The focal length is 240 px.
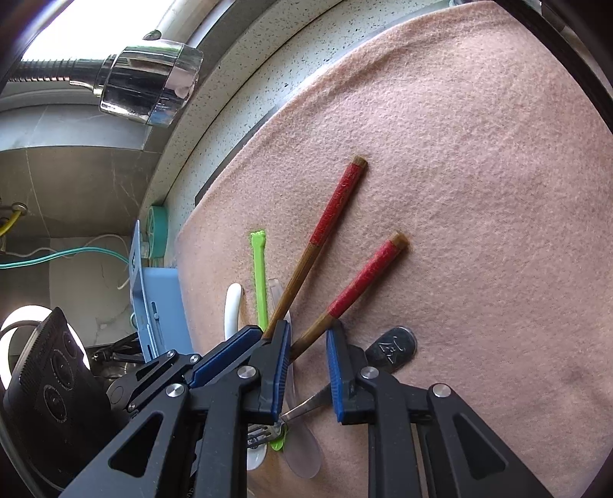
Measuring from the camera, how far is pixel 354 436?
10.9 cm

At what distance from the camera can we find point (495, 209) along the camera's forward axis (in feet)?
0.21

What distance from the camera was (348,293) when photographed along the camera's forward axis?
100 millimetres

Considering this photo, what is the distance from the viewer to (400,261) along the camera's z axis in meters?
0.09

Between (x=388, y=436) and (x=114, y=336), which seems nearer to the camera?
(x=388, y=436)

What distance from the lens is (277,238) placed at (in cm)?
13.9

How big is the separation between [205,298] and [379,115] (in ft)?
0.67

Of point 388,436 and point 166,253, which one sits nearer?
point 388,436

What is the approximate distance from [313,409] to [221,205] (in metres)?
0.17

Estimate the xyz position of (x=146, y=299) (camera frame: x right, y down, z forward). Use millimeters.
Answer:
(-193, 40, 234)

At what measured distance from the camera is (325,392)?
11.8cm

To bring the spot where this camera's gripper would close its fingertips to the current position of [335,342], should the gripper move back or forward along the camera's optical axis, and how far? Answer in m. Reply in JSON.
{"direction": "back", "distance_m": 0.031}

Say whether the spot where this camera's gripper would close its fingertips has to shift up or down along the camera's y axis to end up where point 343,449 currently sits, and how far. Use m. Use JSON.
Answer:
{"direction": "down", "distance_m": 0.078}

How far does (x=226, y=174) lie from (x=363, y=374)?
169mm

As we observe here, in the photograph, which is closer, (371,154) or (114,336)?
(371,154)

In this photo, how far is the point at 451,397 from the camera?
0.06 meters

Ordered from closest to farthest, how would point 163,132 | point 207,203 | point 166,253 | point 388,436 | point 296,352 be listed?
point 388,436 < point 296,352 < point 207,203 < point 163,132 < point 166,253

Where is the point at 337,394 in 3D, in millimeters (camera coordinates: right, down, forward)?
(10, 44, 72)

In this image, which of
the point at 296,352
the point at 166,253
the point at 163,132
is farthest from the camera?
the point at 166,253

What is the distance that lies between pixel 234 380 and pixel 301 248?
0.250ft

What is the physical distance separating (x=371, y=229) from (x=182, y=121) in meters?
0.32

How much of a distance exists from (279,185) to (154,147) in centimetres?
32.0

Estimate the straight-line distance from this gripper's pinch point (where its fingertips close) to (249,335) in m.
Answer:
0.04

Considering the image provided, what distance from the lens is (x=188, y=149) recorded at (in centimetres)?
31.9

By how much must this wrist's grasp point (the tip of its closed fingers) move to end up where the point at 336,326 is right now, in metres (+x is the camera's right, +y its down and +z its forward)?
(0.012, -0.008, -0.020)

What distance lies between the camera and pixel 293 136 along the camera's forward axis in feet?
0.41

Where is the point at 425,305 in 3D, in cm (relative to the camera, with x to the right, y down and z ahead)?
(4.6, 1.6, 8.4)
